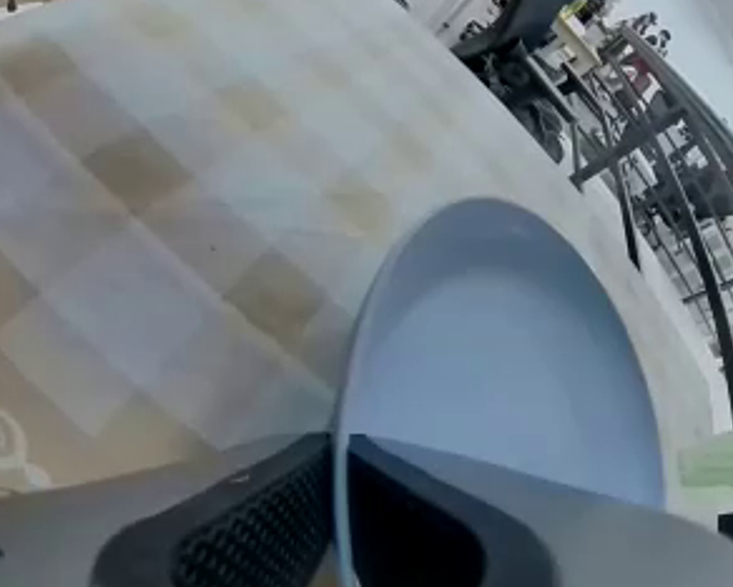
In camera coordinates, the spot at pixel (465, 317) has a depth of 180 millimetres.
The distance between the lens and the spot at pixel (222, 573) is 68 millimetres.
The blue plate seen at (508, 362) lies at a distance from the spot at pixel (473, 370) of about 26 millimetres.
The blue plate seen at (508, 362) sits 194 millimetres from the camera.
